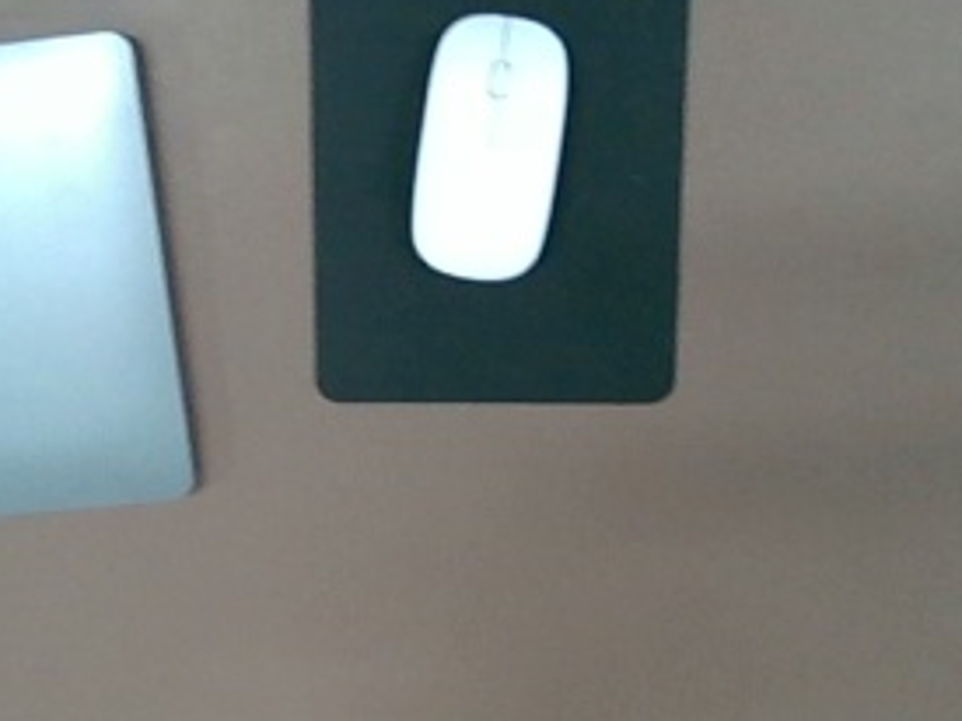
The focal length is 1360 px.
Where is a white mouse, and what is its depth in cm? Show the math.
Location: (491, 138)
Edges: (471, 276), (509, 20)
Apparent span = √((509 − 471)² + (276 − 20)²) = 259 px
Real span ≈ 10.9 cm
Distance = focal length × real span / apparent span = 1360 × 10.9 / 259 = 57.2 cm
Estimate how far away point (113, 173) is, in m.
0.601
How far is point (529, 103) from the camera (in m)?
0.571
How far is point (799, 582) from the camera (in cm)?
64.1
